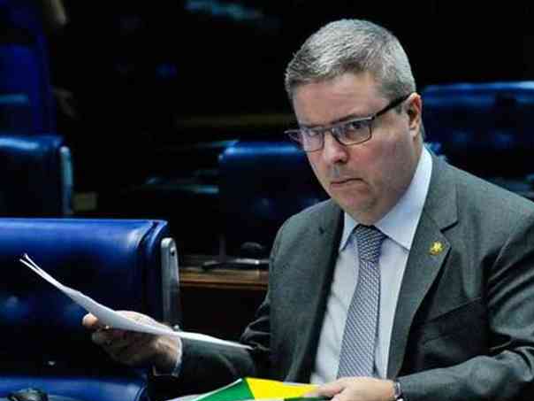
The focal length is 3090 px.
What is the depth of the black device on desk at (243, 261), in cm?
1028.9
